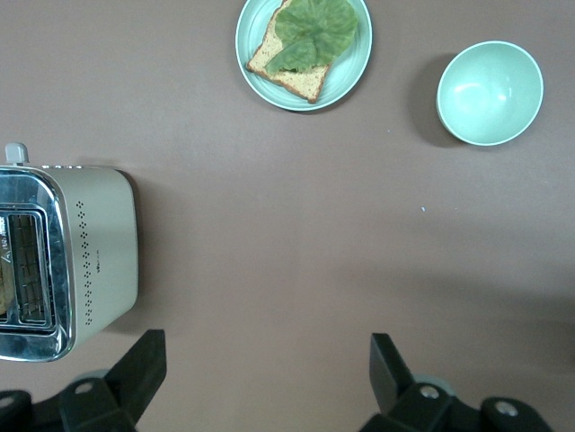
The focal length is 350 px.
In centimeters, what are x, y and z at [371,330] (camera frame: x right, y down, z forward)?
(13.5, 18.5, 58.0)

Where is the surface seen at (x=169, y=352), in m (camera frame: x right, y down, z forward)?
(-0.217, 0.238, 0.622)

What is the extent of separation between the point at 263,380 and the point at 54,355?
32.5 cm

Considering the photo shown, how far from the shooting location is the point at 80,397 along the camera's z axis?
0.336 ft

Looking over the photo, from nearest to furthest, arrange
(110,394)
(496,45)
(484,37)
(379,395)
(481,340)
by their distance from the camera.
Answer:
(110,394) → (379,395) → (496,45) → (484,37) → (481,340)

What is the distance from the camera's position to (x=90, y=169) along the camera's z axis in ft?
1.693

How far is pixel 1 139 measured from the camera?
595 mm

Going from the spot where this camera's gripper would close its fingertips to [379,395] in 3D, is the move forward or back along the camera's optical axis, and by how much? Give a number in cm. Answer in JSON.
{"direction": "back", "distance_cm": 3.0}

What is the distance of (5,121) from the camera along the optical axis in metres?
0.590

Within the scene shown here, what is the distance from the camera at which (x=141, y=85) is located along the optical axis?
0.560 metres

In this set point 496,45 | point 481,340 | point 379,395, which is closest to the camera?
point 379,395

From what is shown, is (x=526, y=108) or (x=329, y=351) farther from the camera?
(x=329, y=351)

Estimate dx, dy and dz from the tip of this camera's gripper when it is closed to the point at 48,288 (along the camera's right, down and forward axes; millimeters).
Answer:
(-293, 23, 267)

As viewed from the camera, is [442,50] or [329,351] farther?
[329,351]

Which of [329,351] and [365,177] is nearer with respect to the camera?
[365,177]

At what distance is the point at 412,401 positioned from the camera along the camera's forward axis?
0.336 ft

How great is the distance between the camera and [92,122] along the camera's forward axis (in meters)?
0.576

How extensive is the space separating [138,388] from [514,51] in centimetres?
55.8

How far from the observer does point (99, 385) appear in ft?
0.359

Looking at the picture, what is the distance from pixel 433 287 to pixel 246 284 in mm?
306

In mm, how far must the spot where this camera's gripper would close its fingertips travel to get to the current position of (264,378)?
498

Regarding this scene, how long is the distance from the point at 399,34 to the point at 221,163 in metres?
0.333

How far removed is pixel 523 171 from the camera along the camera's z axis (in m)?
0.522

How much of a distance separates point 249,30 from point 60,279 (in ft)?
1.421

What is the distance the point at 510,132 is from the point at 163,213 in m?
0.542

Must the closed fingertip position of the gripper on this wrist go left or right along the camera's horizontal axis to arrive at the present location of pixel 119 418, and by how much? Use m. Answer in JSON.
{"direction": "left", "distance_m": 0.034}

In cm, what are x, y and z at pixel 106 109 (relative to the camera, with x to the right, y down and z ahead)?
(-30.4, -18.2, 57.1)
